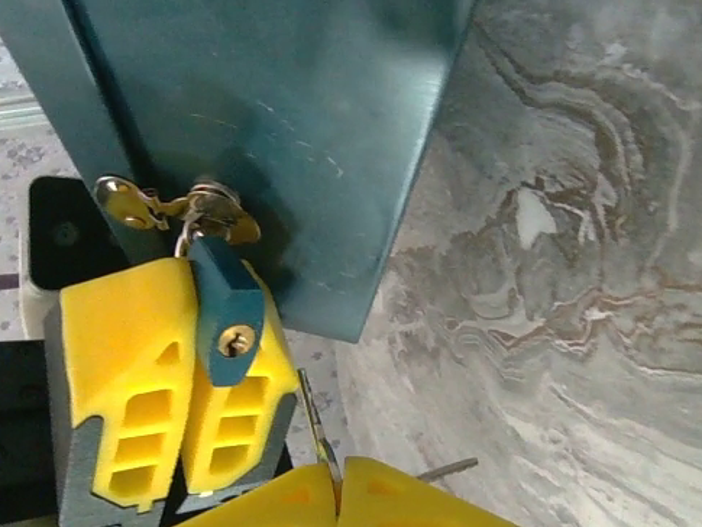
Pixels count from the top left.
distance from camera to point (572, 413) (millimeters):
170
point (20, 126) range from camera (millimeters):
775
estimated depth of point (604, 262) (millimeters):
142
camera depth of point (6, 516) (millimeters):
150
